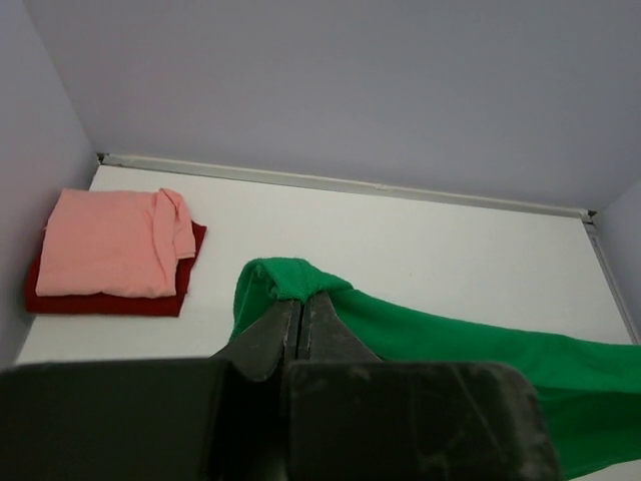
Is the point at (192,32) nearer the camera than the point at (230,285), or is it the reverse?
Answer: Should be the point at (192,32).
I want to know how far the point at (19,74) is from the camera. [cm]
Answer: Estimated at 58.0 cm.
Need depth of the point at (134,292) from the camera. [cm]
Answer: It's roughly 63.0 cm from the lens.
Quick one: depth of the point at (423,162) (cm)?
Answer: I'd estimate 83.3 cm.
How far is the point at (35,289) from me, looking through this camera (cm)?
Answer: Roughly 60.3 cm.
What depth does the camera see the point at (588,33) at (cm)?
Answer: Depth: 59.0 cm.
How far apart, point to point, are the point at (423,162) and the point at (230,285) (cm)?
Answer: ~47.0 cm
